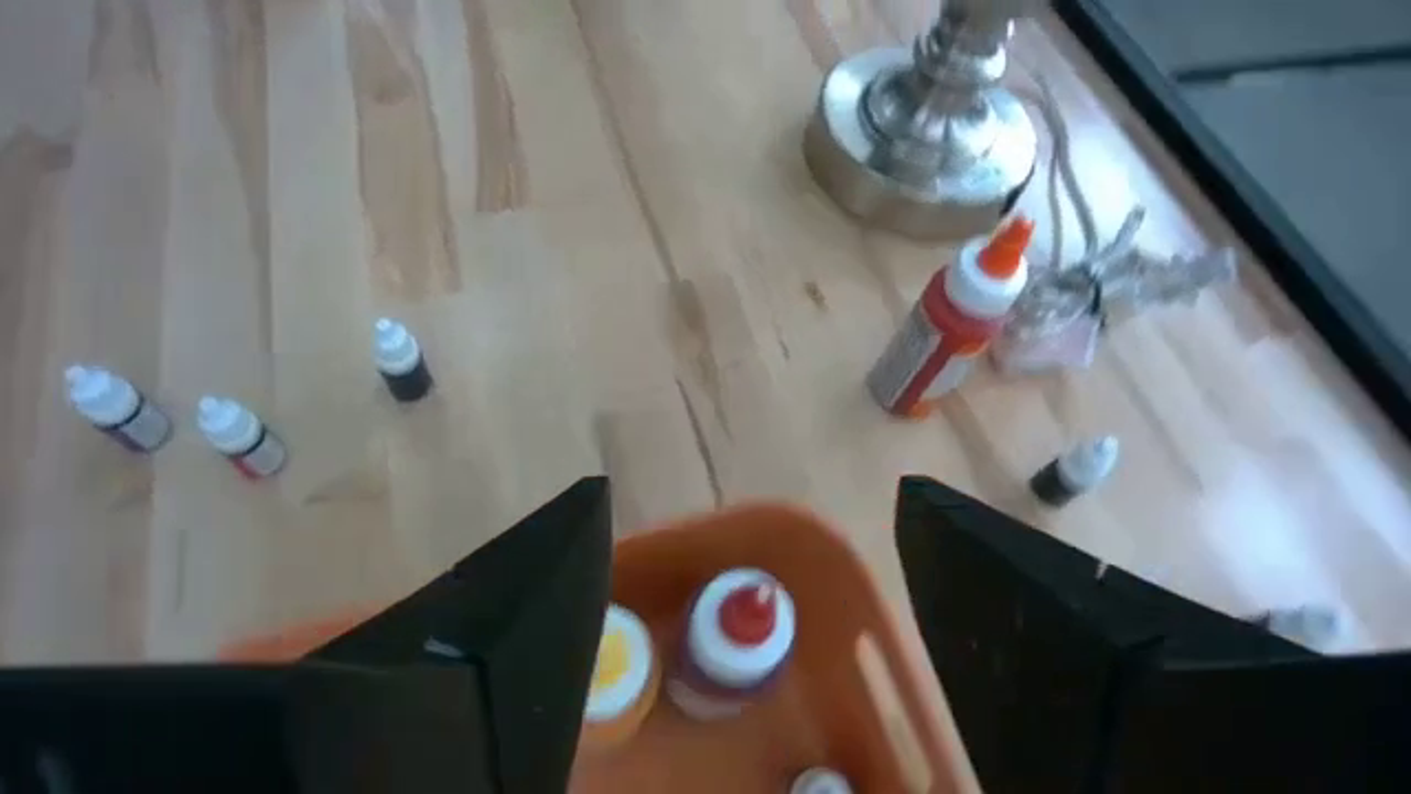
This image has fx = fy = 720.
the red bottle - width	1.2 in
